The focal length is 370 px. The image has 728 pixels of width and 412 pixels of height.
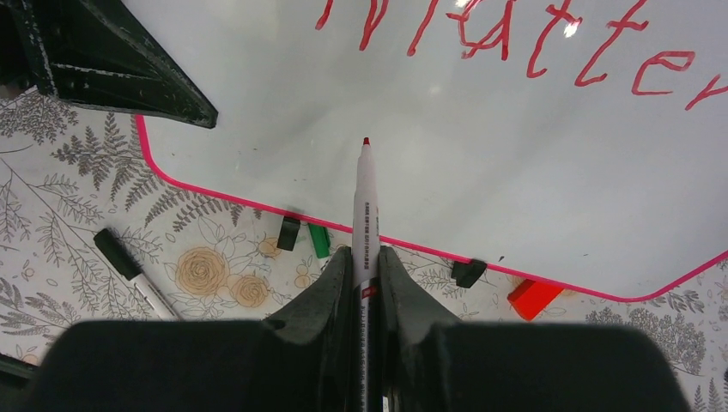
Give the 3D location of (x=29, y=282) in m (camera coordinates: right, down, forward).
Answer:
(-0.253, 0.054, 0.275)

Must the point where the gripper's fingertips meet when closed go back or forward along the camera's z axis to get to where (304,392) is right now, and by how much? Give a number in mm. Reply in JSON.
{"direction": "back", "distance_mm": 95}

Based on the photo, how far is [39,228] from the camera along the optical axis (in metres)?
0.274

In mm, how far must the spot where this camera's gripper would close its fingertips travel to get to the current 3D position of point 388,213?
125

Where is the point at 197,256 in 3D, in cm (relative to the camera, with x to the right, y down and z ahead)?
(-13.6, 3.7, 29.5)

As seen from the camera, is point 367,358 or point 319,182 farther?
point 319,182

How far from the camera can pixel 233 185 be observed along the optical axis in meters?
0.268

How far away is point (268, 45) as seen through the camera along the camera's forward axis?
7.52 inches

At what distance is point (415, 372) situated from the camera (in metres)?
0.047

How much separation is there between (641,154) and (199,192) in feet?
0.963

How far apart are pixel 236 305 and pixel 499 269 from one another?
21.7 cm

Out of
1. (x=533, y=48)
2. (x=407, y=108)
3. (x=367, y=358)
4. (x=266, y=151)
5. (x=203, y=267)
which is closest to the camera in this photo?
(x=367, y=358)

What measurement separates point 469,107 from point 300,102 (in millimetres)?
95

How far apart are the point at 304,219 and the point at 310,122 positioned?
8.7cm

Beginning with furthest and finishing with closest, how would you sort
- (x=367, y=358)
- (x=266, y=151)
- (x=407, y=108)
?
(x=266, y=151) → (x=407, y=108) → (x=367, y=358)

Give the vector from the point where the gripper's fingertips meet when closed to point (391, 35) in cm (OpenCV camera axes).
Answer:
(1.2, -10.4, 3.2)

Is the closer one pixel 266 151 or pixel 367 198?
pixel 367 198

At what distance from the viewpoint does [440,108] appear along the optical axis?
0.680 feet

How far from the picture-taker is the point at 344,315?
0.089 meters

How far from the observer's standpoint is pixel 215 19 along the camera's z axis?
18.3cm

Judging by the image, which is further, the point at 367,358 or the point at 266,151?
the point at 266,151

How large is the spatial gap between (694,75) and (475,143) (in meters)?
0.108

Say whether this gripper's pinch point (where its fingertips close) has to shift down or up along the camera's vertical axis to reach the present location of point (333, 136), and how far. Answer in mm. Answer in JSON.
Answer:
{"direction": "up", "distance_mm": 63}

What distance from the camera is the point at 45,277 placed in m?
0.277

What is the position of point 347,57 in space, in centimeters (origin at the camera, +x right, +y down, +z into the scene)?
(-1.1, -7.9, 19.1)

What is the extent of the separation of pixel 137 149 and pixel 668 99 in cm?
34.5

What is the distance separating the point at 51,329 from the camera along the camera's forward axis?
0.279 metres
